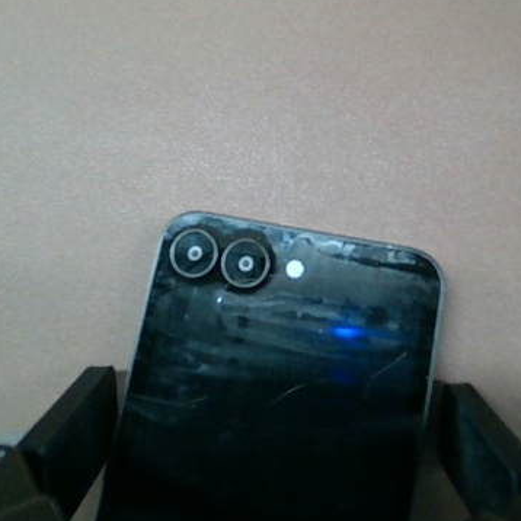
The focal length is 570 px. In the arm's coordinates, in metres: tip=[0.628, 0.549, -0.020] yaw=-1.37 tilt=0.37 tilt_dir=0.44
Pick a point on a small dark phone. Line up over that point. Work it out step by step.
Small dark phone: at (283, 373)
Where the gripper would land: (286, 384)
Gap right in the image ≈ 0.004 m
Gap up in the image ≈ 0.006 m
Image right, in the arm's axes = (cos(yaw), sin(yaw)) = (cos(-1.37), sin(-1.37)) = (0.199, -0.980)
Image up, in the arm's axes = (-sin(yaw), cos(yaw)) = (0.980, 0.199)
Move = gap right × image right + gap up × image up = 0.004 × (0.199, -0.980) + 0.006 × (0.980, 0.199) = (0.007, -0.003) m
New position = tip + move = (0.628, 0.549) + (0.007, -0.003) = (0.635, 0.546) m
Distance to move = √(0.007² + (-0.003)²) = 0.008 m
Lined up to begin with (within 0.02 m)? 0.008 < 0.02, so yes
